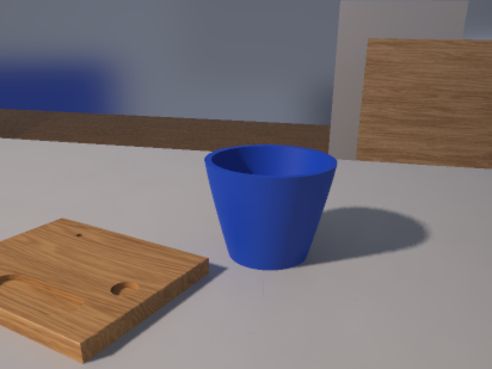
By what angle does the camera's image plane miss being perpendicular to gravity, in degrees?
73°

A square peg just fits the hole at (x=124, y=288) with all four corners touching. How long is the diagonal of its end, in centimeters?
1.6 centimetres

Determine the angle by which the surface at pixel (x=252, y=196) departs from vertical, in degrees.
12°

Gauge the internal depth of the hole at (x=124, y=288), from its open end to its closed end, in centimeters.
0.4 centimetres

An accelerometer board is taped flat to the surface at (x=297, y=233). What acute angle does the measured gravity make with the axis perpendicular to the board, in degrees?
76°

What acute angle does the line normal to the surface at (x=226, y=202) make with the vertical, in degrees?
77°

